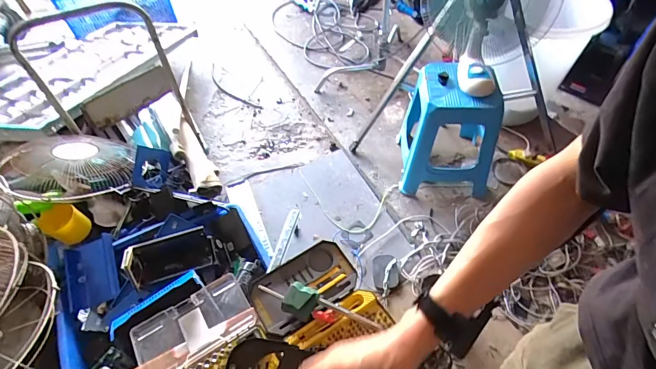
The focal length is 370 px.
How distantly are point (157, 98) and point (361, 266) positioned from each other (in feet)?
4.075

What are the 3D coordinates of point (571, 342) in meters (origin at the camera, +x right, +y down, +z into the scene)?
(0.314, 0.204, 0.474)

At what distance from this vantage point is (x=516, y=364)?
2.039 ft

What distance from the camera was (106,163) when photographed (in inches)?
53.34

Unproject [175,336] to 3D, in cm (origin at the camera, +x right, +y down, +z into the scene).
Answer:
(-26.4, 26.3, 64.0)

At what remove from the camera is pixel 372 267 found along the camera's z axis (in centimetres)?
148.5

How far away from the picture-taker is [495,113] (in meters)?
1.371

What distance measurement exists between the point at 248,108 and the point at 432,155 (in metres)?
1.168

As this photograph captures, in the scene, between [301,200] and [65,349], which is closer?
[65,349]

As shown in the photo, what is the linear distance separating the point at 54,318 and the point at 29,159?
1.992 ft

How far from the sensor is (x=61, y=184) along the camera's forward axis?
1.322 m

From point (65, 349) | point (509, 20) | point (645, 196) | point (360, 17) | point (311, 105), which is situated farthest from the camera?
point (360, 17)

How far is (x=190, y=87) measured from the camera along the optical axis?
2.540 metres

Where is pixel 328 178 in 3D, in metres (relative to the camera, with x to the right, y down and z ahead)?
(0.001, -0.031, 1.806)

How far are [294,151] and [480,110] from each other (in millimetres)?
984

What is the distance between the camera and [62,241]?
3.977ft

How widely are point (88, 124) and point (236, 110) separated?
809 millimetres

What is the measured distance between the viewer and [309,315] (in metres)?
0.618

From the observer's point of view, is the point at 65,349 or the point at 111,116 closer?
the point at 65,349

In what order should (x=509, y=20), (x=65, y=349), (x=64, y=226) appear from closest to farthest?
(x=65, y=349) < (x=64, y=226) < (x=509, y=20)

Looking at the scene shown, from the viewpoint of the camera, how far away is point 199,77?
8.535 ft

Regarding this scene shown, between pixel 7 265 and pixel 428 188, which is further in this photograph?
pixel 428 188

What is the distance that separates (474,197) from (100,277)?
1471 mm
